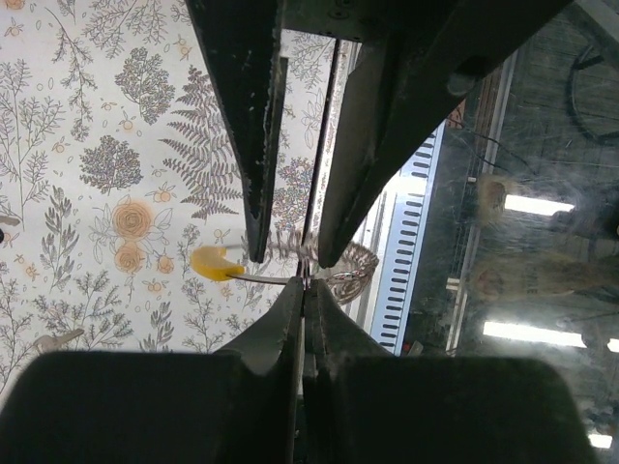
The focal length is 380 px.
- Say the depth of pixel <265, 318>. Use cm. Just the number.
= 9.8
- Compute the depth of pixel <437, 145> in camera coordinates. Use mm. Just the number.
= 416
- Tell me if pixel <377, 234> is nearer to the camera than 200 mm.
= No.
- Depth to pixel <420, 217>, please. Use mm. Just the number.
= 422
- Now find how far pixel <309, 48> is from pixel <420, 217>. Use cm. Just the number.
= 21.8
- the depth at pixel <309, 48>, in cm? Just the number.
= 39.2
